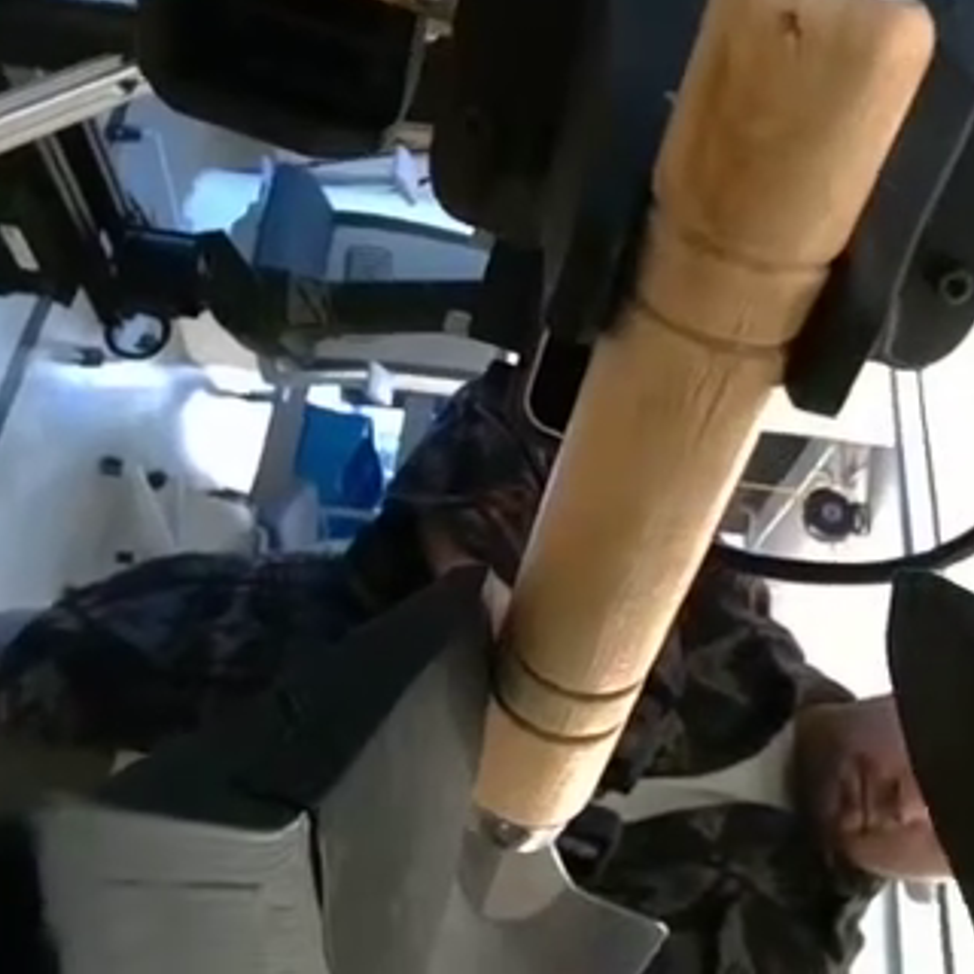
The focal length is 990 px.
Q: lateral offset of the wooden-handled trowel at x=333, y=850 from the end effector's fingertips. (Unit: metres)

Roughly 0.03 metres to the left.

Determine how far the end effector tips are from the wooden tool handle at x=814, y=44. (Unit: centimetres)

I estimate 6 centimetres.

